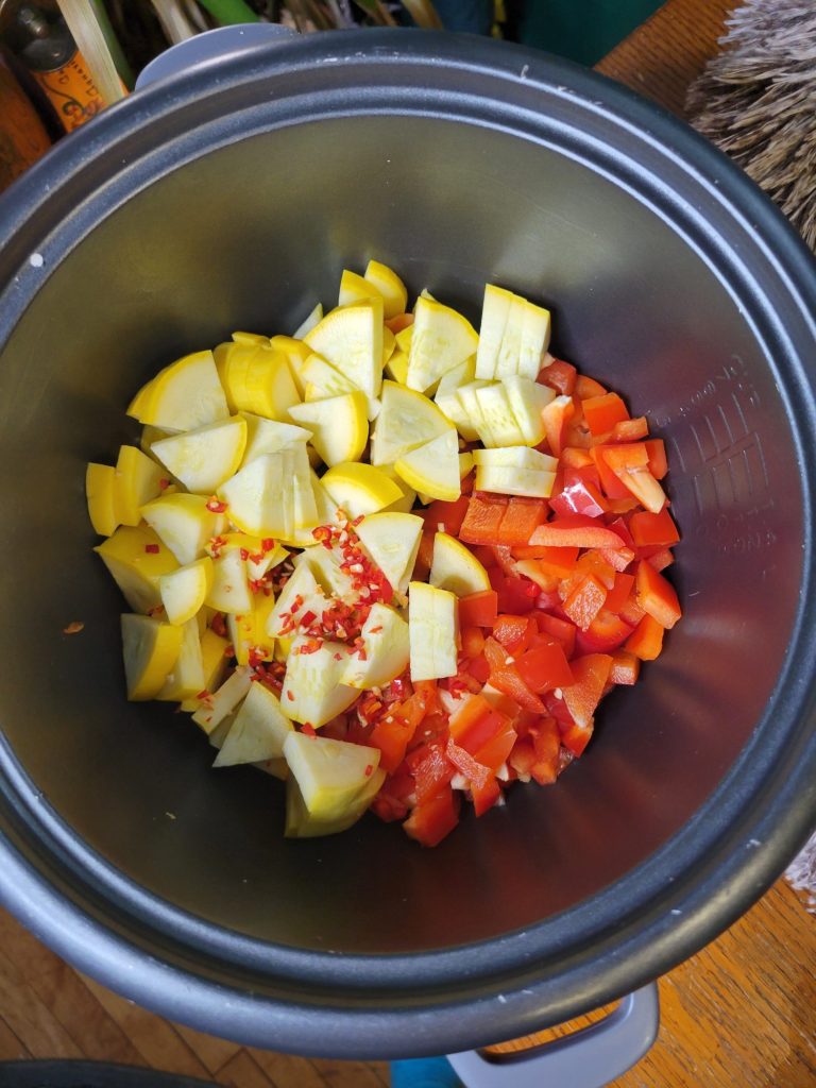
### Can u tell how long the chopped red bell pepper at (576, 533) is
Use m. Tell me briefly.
Measured along its longest side, the chopped red bell pepper at (576, 533) is about 0.03 m.

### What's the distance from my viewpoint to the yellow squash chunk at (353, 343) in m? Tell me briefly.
From the viewpoint of this photo, the yellow squash chunk at (353, 343) is 0.45 m away.

